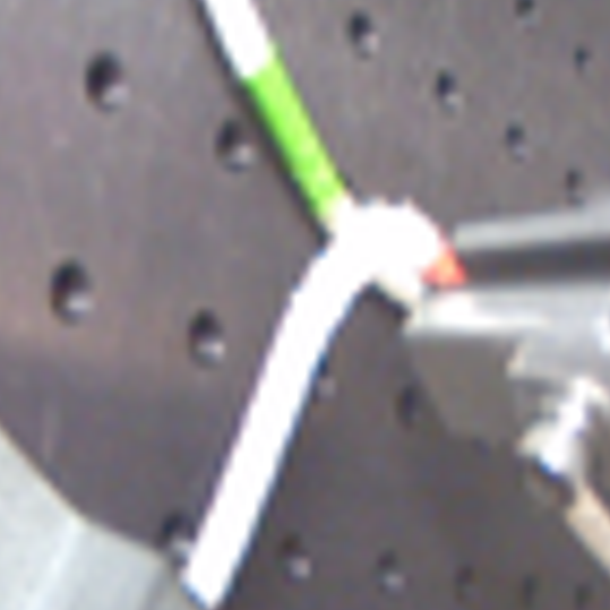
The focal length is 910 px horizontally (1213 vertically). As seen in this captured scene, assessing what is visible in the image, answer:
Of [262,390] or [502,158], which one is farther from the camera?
[502,158]

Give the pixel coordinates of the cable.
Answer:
(279, 416)

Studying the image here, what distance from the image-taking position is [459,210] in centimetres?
18.3

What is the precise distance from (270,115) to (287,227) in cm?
1.5

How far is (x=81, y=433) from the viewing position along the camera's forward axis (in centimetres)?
12.9

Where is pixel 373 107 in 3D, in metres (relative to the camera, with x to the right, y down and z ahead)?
(0.013, -0.028, 0.168)

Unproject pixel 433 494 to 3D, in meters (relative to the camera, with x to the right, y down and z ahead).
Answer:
(0.026, 0.028, 0.178)

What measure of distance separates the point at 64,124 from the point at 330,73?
0.053 meters

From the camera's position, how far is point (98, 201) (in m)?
0.131

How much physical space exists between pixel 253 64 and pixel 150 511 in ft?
0.182

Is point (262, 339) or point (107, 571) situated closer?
point (107, 571)

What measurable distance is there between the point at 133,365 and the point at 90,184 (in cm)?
2.1

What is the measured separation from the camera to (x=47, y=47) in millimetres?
125

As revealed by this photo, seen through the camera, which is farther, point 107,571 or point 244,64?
point 244,64

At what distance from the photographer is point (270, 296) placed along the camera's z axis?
151mm

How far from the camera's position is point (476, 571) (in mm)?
187

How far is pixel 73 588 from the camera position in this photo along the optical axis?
0.384ft

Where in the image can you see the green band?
(296,141)

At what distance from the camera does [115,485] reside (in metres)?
0.132
